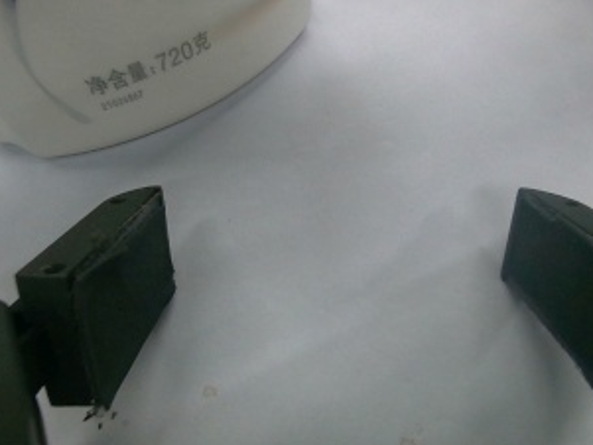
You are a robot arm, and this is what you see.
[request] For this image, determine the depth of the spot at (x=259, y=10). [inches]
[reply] approx. 4.2in
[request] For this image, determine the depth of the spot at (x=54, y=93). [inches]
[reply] approx. 3.6in
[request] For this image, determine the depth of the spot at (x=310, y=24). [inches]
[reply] approx. 5.4in
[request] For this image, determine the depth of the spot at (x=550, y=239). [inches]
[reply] approx. 3.0in
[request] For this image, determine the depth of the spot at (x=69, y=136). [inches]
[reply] approx. 4.1in
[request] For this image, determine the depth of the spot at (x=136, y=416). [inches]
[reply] approx. 3.6in
